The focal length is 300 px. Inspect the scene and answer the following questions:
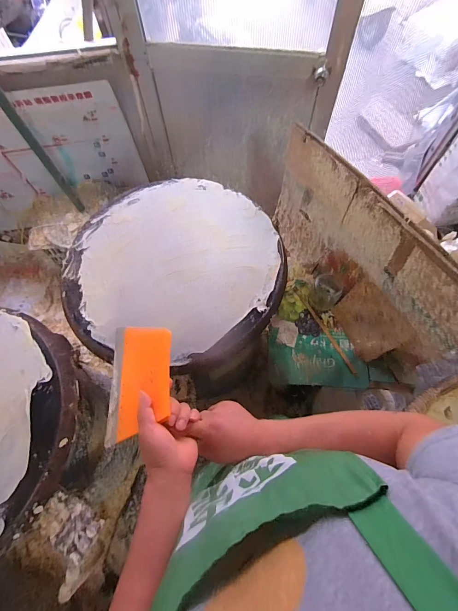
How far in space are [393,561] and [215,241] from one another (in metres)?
0.799

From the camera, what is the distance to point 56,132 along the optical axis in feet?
4.528

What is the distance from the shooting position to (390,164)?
203.8cm

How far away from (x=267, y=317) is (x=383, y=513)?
595mm

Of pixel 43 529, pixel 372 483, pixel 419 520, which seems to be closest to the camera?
pixel 419 520

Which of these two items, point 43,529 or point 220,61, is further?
point 220,61

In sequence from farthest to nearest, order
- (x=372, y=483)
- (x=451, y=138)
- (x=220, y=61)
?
(x=451, y=138) > (x=220, y=61) > (x=372, y=483)

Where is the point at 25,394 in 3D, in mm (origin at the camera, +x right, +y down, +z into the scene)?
(-488, 213, 725)

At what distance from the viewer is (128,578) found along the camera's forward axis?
0.355 meters

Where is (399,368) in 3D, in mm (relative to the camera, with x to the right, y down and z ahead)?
(530, 197, 943)

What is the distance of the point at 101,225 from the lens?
3.113 feet

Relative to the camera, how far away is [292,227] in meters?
1.105

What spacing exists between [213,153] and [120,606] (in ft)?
5.157

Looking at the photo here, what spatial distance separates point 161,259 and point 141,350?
1.349 ft

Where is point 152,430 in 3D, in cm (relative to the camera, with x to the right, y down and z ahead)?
(-10.8, 17.6, 42.7)

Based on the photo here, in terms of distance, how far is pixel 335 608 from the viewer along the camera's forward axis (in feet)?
0.620

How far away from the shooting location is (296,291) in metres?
1.090

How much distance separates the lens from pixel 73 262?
35.27 inches

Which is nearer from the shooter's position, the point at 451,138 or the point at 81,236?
the point at 81,236

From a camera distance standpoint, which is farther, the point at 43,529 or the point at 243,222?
the point at 243,222

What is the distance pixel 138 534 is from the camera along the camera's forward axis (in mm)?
378

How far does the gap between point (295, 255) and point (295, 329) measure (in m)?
0.296

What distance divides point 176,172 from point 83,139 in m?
0.455
